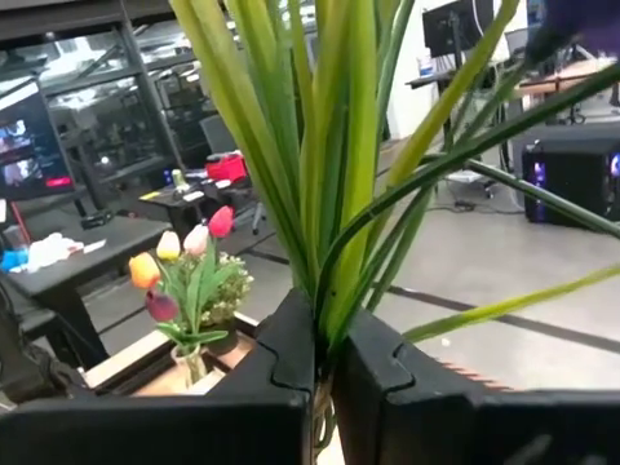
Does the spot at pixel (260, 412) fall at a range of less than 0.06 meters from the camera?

Yes

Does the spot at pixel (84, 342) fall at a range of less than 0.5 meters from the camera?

No

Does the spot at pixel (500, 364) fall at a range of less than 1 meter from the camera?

No

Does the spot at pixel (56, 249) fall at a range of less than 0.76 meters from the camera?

No

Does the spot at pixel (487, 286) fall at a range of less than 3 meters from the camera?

Yes

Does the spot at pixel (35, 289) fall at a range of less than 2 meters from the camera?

Yes

